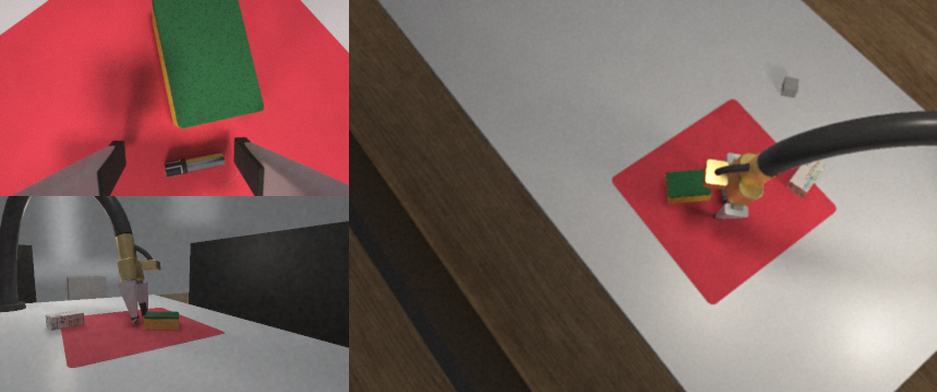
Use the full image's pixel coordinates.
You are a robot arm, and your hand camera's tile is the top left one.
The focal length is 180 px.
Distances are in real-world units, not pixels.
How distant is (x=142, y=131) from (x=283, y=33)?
0.481 feet

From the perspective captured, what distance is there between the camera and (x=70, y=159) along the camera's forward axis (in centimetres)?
12.9

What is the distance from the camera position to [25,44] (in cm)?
13.3

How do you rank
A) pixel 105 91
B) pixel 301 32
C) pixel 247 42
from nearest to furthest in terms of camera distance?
1. pixel 247 42
2. pixel 105 91
3. pixel 301 32

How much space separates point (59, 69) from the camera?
13.4 centimetres

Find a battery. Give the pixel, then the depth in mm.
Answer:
(194, 164), 128 mm

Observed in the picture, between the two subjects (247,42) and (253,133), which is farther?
(253,133)

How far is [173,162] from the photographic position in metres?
0.129

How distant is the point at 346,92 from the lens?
0.158m

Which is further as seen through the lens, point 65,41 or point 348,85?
point 348,85

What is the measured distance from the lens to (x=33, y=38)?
134 mm

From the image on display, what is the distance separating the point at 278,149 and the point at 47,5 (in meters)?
0.215

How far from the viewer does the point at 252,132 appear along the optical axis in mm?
145

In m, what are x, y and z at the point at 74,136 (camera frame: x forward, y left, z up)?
(0.131, 0.073, -0.028)

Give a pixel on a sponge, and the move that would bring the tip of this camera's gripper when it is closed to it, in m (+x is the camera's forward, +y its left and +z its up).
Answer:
(206, 60), offset (-0.010, -0.016, 0.059)

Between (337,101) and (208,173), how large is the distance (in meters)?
0.130

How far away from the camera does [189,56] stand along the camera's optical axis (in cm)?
11.0

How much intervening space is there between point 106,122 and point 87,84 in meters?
0.032

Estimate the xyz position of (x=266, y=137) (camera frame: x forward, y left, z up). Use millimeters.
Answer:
(146, -75, -32)
